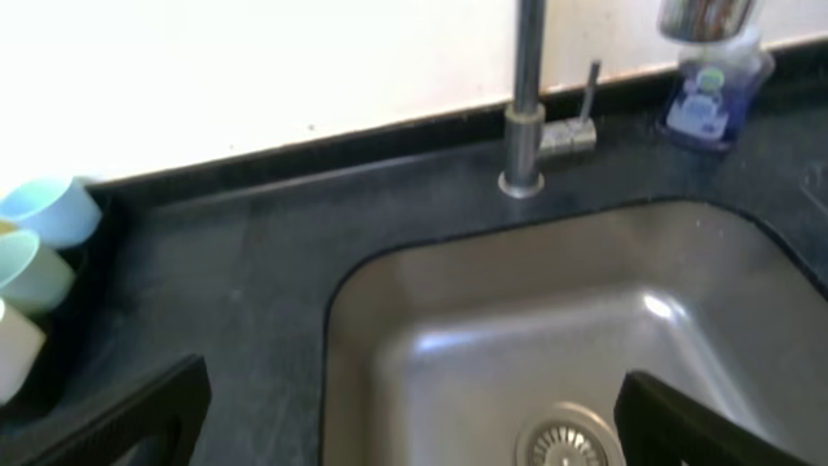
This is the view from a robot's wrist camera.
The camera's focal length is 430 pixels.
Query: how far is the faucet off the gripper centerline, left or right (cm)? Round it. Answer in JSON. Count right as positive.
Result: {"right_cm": 11}
